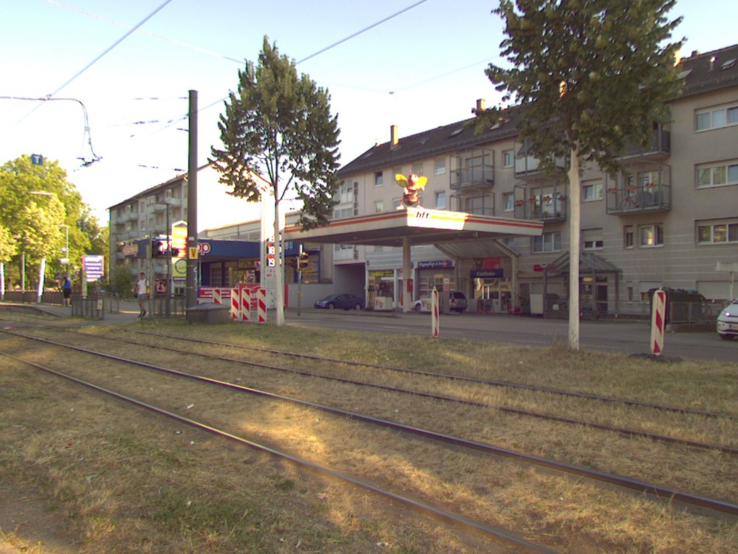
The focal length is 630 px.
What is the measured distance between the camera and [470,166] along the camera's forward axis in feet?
151

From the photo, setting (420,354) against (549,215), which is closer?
(420,354)

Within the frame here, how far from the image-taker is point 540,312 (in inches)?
1496

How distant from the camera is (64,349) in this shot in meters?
14.5

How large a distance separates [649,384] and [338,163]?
1152cm

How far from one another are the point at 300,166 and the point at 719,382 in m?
12.4

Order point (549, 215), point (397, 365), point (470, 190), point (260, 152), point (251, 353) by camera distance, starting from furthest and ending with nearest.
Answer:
point (470, 190) → point (549, 215) → point (260, 152) → point (251, 353) → point (397, 365)

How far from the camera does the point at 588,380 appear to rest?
9039 millimetres

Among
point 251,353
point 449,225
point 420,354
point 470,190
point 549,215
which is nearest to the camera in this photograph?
point 420,354

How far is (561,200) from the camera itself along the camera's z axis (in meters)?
38.9

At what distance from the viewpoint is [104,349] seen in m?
14.7

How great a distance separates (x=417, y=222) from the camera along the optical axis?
103ft

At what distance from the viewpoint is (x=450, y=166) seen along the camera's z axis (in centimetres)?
4730

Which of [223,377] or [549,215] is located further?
[549,215]

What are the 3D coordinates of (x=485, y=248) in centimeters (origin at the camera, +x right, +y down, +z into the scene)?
(793, -186, 4289)

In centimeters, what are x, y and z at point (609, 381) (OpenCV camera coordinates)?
(340, 144, 888)

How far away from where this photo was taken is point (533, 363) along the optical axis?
1067cm

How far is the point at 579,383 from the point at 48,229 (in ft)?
125

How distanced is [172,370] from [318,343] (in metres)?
4.46

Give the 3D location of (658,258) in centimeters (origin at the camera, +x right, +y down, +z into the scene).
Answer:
(1610, -99, 3490)

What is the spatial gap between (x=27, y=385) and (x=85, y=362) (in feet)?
10.6

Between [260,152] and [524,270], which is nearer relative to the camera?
[260,152]

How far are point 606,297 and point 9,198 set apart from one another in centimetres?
6418
